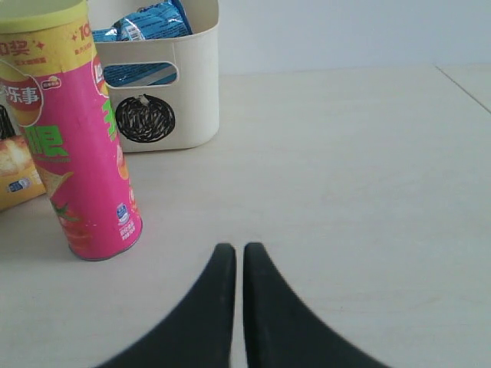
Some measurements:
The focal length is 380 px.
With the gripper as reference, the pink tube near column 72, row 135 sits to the left.
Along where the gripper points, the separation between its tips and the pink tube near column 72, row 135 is 0.152m.
